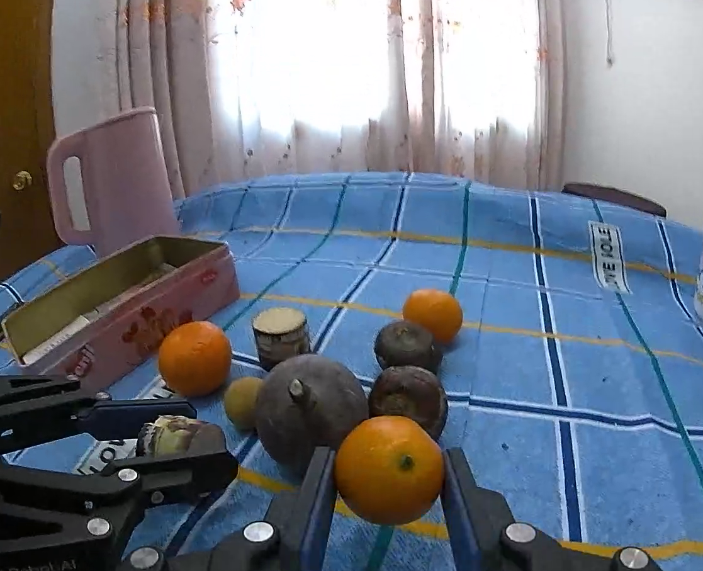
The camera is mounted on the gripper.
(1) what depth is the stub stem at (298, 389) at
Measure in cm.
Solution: It's roughly 12.8 cm from the lens.
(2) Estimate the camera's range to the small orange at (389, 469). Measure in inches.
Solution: Somewhere near 3.6 in.
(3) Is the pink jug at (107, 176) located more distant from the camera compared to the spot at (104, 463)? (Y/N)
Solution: Y
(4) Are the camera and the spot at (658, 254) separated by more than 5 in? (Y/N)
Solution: Y
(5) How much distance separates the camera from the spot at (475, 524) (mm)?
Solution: Roughly 68 mm from the viewpoint.
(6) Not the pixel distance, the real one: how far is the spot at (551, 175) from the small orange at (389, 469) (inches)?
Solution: They're about 98.1 in apart.
